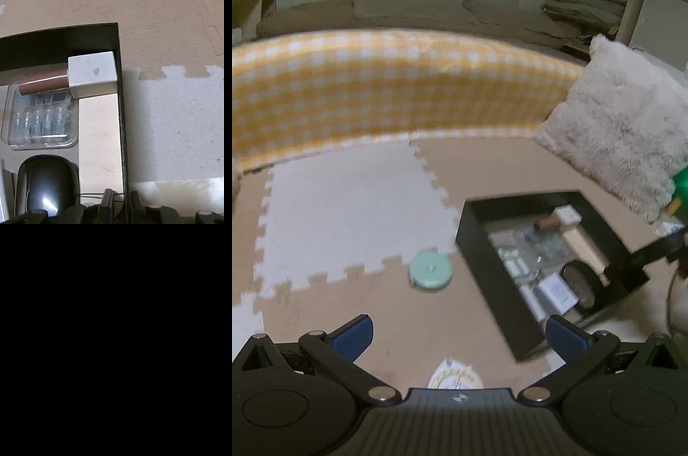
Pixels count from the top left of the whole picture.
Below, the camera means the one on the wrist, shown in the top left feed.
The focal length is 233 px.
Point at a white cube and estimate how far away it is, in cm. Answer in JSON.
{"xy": [92, 74], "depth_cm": 18.1}
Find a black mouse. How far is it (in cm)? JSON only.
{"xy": [47, 185], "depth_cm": 16.0}
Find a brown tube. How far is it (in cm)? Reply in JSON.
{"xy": [44, 85], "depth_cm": 18.5}
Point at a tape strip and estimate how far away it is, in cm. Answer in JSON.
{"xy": [198, 194], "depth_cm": 18.4}
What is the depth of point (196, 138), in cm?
20.1
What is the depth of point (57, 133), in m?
0.19
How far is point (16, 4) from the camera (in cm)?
27.6
